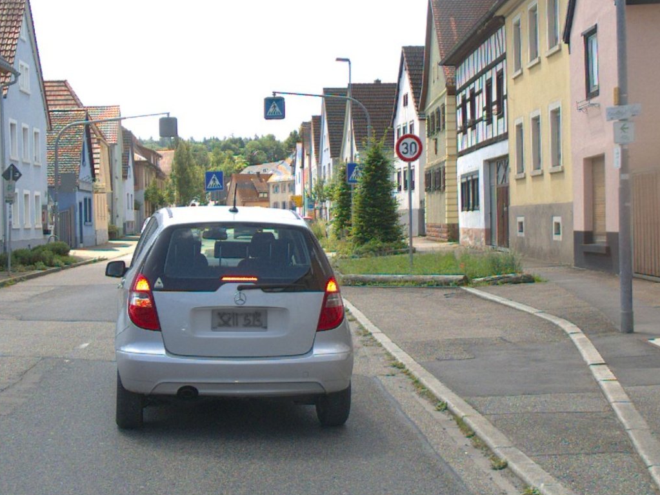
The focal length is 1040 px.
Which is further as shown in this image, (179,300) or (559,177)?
(559,177)

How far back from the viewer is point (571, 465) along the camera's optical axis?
662 centimetres

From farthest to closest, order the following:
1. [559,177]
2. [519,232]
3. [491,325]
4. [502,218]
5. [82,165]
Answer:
[82,165] → [502,218] → [519,232] → [559,177] → [491,325]

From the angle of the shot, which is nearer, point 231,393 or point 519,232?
point 231,393

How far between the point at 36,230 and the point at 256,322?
37.1 metres

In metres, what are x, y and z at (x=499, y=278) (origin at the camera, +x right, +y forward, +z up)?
(3.32, 20.96, -0.58)

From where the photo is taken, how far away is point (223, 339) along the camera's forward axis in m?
7.27

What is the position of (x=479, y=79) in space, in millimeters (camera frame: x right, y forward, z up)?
(5225, 37225, 5670)

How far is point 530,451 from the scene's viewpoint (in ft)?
22.9

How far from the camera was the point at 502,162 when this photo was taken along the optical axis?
114ft

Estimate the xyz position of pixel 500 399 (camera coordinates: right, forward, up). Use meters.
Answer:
(1.39, 8.73, -1.18)

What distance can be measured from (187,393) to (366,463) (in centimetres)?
146

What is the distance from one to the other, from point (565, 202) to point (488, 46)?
35.4 feet

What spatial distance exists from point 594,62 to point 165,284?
58.5 ft

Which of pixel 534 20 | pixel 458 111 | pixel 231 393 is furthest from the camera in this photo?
pixel 458 111

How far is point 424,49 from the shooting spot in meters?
51.8

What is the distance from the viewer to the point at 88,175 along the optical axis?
181 feet

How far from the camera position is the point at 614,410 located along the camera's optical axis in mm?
8190

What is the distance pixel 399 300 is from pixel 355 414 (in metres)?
10.8

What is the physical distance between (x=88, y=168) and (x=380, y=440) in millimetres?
49839

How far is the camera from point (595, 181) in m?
23.5

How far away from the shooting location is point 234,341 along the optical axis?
728 cm

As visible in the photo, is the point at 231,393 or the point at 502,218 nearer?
the point at 231,393
